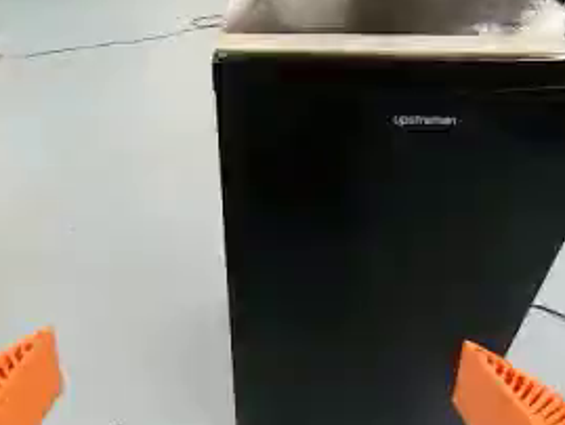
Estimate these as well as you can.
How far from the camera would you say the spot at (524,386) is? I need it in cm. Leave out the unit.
15
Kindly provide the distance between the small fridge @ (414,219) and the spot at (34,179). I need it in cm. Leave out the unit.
146
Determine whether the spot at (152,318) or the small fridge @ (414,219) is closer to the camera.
small fridge @ (414,219)
